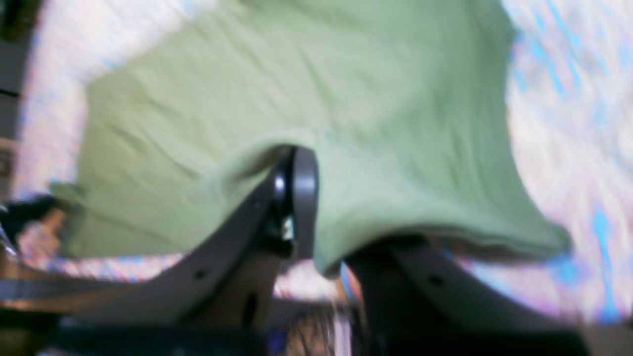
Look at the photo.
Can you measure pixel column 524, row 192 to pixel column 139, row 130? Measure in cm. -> ~47.3 centimeters
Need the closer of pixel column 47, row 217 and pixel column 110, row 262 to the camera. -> pixel column 110, row 262
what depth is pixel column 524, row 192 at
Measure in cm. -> ~17.1 centimeters
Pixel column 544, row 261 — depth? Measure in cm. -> ~16.4 centimeters
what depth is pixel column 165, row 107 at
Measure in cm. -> ~38.6 centimeters
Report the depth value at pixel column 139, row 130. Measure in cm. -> ~41.0 centimeters
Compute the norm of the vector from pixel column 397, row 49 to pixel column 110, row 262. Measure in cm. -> ~47.2 centimeters
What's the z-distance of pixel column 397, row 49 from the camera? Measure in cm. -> ~22.7 centimeters
